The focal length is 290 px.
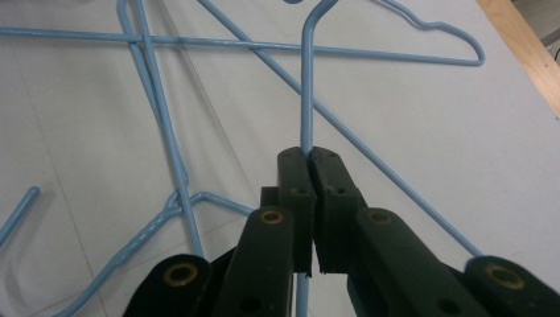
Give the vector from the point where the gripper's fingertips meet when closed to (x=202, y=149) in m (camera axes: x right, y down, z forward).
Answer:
(-0.056, -0.012, 0.064)

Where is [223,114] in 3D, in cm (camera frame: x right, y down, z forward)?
(-3.6, -2.8, 18.7)

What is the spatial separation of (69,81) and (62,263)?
10.2cm

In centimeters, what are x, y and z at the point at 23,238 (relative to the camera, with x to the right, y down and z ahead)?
(-12.6, 3.9, 14.0)

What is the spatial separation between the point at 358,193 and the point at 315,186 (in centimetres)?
1.4

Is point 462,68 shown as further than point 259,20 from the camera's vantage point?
Yes

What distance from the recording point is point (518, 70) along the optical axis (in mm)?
280

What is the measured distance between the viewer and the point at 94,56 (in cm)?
17.5

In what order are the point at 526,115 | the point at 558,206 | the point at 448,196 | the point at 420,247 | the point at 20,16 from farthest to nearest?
the point at 526,115 > the point at 558,206 > the point at 448,196 > the point at 20,16 > the point at 420,247

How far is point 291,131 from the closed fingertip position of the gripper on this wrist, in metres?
0.087

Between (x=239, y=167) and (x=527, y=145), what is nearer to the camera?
(x=239, y=167)

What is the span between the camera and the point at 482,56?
0.884ft

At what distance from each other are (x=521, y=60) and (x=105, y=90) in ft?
1.340

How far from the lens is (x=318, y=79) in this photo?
21.4cm

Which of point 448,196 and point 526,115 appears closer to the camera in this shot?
point 448,196

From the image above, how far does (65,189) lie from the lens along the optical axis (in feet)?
0.495

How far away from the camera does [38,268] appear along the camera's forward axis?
13.8cm

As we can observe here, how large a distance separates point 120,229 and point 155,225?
0.017 meters

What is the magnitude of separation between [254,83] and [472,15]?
247 millimetres

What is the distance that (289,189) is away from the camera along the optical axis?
8.0 cm

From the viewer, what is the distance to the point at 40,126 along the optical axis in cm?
15.6

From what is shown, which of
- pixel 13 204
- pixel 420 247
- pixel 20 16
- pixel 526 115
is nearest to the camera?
pixel 420 247

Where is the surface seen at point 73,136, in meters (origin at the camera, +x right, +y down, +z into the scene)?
(-0.115, -0.012, 0.159)

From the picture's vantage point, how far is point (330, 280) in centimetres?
17.3

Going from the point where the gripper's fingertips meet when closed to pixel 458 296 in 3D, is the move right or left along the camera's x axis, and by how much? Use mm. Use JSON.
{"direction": "right", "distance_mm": 22}

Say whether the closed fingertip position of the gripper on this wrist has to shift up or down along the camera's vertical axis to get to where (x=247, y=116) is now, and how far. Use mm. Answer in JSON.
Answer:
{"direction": "up", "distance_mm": 34}

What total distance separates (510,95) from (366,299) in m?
0.294
